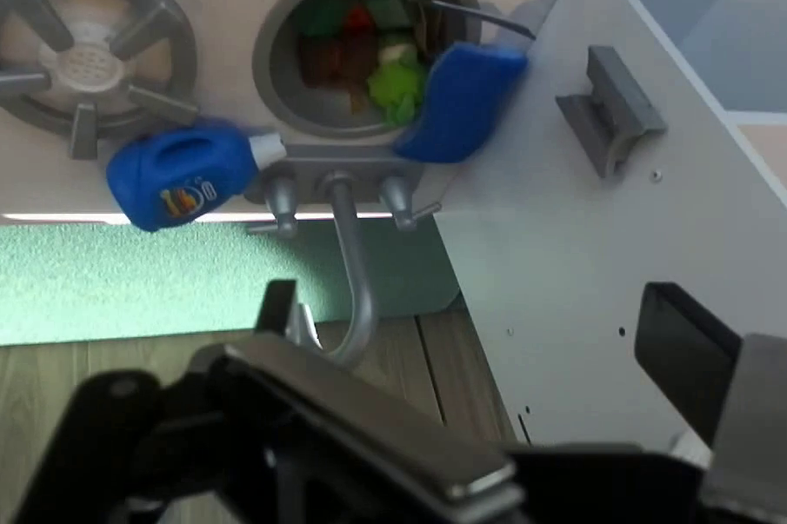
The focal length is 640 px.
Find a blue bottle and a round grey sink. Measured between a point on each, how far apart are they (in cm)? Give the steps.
Blue bottle: pixel (183, 172), depth ≈ 41.8 cm
Round grey sink: pixel (265, 63), depth ≈ 40.9 cm
Offset in the image plane ≈ 8.9 cm
Depth offset = 41.8 - 40.9 = 0.9 cm
Distance = √(offset in the image plane² + depth offset²) = √(8.9² + 0.9²) = 8.9 cm
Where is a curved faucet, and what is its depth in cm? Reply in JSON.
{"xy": [356, 273], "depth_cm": 46.9}
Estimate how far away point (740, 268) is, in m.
0.316
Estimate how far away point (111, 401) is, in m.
0.096
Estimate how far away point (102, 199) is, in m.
0.475
